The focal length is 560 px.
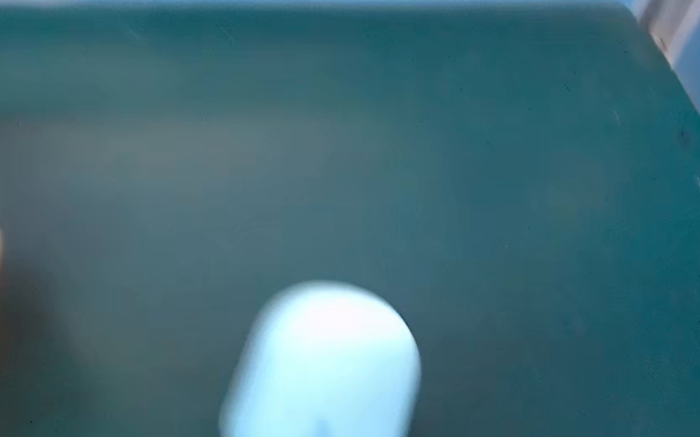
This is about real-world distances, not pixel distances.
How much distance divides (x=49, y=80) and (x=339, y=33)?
0.206m

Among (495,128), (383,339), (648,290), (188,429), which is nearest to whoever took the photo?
(188,429)

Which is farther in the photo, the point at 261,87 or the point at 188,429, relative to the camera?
the point at 261,87

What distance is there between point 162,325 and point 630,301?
249mm

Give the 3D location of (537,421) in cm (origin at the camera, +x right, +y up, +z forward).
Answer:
(8.8, -9.0, 25.5)

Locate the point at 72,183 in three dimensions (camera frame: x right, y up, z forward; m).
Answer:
(-0.160, 0.017, 0.333)

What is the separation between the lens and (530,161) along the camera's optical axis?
0.372 m

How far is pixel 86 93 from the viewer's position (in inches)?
15.17

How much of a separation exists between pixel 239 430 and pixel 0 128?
0.810 feet

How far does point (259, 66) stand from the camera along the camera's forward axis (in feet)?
1.366

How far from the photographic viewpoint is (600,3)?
0.508 m

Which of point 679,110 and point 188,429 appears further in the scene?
point 679,110

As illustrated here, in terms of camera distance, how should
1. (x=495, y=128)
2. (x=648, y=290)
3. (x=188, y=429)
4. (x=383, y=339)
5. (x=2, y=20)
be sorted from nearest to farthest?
(x=188, y=429)
(x=383, y=339)
(x=648, y=290)
(x=495, y=128)
(x=2, y=20)

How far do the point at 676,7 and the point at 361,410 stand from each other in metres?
0.410

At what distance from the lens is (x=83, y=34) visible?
0.427m

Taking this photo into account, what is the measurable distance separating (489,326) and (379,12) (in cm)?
27.9

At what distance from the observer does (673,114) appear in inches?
16.46

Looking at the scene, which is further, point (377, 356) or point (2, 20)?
point (2, 20)

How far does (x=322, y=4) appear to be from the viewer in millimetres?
473

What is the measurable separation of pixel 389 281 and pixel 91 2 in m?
0.321

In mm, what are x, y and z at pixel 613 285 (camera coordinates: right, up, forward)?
(148, -36, 311)

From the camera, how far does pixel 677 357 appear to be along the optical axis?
28.4 centimetres

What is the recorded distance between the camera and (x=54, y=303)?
27.9cm
